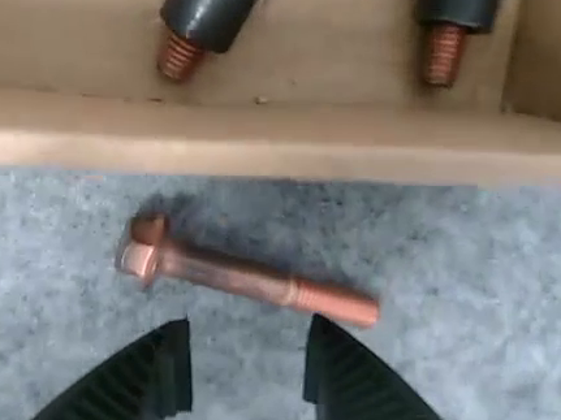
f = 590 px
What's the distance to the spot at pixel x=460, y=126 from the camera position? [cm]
12.5 centimetres
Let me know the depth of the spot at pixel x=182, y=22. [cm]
12.9 centimetres
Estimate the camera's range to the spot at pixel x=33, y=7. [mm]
135 millimetres
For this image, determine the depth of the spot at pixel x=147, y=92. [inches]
5.7 inches
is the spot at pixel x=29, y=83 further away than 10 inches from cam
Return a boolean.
false
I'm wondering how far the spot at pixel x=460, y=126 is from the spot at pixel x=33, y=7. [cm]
9.9 centimetres
